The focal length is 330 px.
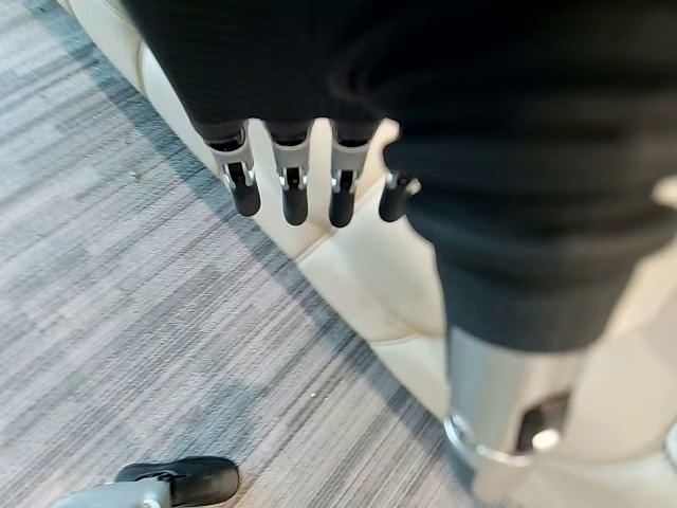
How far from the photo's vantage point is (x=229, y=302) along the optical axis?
0.591 metres

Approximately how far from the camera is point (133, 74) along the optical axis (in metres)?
0.569

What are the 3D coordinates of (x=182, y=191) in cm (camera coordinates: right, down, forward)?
(-29.8, -15.1, 61.1)

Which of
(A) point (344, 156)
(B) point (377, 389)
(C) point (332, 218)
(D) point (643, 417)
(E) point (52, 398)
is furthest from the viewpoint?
(B) point (377, 389)

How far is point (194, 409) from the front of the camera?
0.539 meters

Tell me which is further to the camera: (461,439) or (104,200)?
(104,200)

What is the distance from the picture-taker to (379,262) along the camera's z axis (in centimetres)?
39.2

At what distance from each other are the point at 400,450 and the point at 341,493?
0.433ft

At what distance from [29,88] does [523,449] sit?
2.855ft

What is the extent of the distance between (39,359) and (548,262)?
0.674 metres

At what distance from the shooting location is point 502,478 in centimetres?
7.0

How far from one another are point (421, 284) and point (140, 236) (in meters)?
0.491

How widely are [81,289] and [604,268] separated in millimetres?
668

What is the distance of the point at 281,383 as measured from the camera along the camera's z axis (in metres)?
0.587

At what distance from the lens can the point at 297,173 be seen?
0.170 m

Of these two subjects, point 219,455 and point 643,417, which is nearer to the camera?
point 643,417

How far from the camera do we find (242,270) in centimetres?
61.0

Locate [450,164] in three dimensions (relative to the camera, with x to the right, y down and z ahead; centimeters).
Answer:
(1.6, -1.6, 5.0)

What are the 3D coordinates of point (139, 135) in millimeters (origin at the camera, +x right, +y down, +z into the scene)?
(-378, -252, 613)

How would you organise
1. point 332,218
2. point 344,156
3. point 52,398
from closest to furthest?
1. point 344,156
2. point 332,218
3. point 52,398

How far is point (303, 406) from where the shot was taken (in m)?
0.589

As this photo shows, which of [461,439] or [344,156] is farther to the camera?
[344,156]

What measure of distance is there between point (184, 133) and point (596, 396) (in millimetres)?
705
